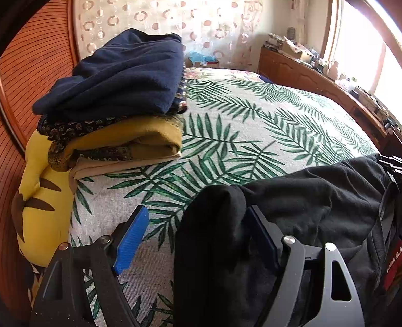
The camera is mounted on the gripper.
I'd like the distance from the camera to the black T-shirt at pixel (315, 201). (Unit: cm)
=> 12.4
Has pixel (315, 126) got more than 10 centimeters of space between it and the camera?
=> Yes.
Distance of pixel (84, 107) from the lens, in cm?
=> 10.4
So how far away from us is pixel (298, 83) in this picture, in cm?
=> 133.4
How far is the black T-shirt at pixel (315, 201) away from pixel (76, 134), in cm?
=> 24.5
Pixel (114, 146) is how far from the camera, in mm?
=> 130
